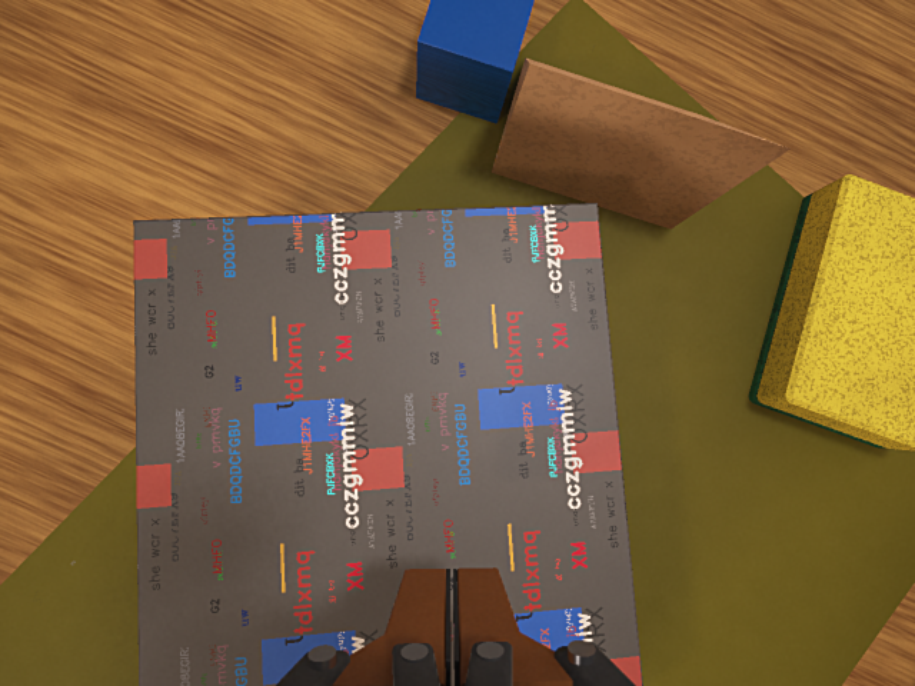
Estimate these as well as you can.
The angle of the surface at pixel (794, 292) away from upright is 1 deg.
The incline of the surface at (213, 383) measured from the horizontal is 0 deg.
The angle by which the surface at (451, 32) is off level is 0 deg.
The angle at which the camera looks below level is 82 deg.
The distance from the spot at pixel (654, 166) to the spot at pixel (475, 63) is 0.084 m.
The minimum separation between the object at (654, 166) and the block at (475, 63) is 0.004 m.
